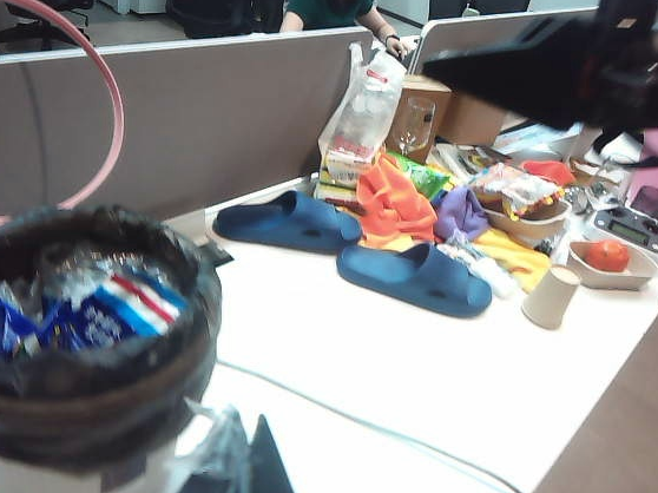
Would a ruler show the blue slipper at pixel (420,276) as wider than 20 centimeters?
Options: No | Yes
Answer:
No
